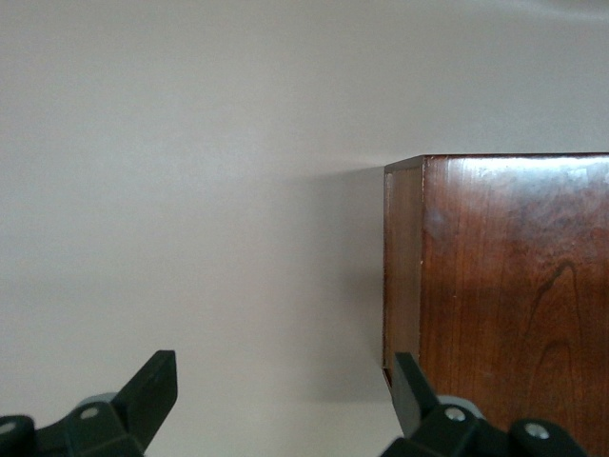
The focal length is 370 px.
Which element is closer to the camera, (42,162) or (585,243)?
(585,243)

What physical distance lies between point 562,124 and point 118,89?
710 mm

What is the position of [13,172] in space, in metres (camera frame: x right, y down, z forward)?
(-0.484, -0.099, 0.603)

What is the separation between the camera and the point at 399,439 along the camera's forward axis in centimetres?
9.2

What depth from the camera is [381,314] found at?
0.620 metres

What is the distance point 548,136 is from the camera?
583mm

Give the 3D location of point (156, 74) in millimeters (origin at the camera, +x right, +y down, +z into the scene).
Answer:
(-240, -251, 581)

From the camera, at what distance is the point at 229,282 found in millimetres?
619

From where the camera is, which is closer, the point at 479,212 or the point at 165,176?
the point at 479,212

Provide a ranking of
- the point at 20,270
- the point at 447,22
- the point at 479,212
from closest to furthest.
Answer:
1. the point at 479,212
2. the point at 447,22
3. the point at 20,270

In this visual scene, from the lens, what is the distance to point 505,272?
0.396 meters

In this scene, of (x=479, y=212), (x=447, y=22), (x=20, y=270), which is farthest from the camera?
(x=20, y=270)

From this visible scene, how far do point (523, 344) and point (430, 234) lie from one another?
16.3 centimetres

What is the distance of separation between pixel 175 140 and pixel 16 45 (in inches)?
11.28

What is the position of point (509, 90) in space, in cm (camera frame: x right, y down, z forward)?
(31.8, -22.3, 57.5)

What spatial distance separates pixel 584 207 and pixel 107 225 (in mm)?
667

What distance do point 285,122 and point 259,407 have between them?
1.602 feet

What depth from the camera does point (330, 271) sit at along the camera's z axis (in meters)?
0.614

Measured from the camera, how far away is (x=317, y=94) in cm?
58.1

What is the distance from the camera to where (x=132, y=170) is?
600 mm

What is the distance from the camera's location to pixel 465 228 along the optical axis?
1.282 feet

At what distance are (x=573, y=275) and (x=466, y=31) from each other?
1.306 feet

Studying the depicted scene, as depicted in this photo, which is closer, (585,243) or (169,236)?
(585,243)
